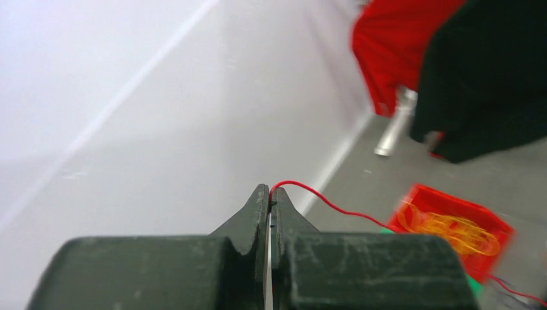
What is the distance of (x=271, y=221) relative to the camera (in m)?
0.096

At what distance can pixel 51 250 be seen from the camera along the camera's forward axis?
0.545 m

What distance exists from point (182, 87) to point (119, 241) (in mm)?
624

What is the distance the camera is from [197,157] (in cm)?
66.4

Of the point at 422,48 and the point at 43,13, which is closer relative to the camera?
the point at 43,13

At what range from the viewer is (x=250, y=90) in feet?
2.296

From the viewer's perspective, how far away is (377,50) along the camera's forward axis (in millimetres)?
651

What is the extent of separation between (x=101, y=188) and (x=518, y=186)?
85.6 centimetres

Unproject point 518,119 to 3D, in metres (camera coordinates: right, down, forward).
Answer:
(0.541, -0.083, 0.608)

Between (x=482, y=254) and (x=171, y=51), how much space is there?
71.9 cm

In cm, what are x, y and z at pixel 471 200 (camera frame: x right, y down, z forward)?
(43.4, 9.6, 60.4)

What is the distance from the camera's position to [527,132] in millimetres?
597

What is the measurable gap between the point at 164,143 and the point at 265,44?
341 mm

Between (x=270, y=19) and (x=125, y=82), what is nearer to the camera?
(x=125, y=82)

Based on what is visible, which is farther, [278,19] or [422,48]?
[278,19]

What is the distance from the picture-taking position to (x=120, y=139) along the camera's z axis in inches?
22.35

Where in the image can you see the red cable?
(330, 205)

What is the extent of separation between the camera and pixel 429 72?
20.04 inches
